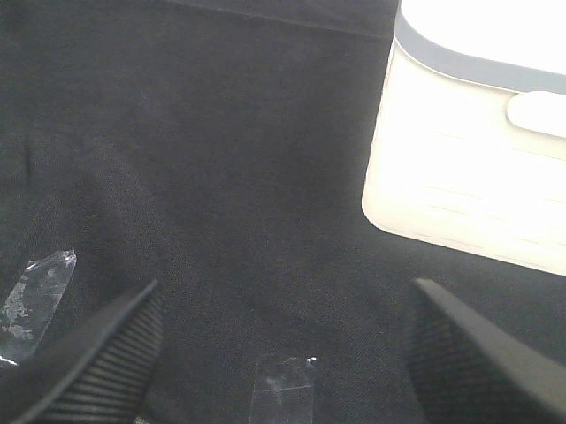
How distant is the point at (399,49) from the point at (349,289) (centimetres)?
19.6 cm
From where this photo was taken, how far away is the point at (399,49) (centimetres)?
29.3 cm
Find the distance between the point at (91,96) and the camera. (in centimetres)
49.9 cm
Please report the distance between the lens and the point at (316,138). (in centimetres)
49.1 cm
